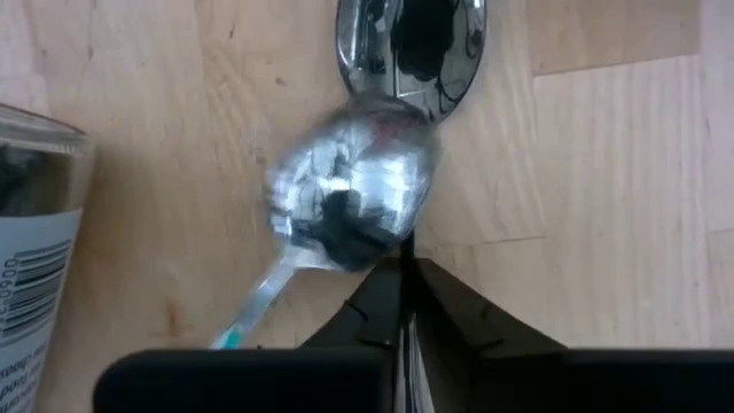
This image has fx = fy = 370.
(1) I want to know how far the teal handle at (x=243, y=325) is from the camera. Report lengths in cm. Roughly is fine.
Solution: 10
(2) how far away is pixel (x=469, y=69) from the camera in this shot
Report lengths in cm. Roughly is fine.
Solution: 10
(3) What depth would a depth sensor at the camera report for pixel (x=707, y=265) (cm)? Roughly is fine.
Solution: 11
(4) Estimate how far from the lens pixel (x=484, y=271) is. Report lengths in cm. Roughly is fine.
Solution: 11
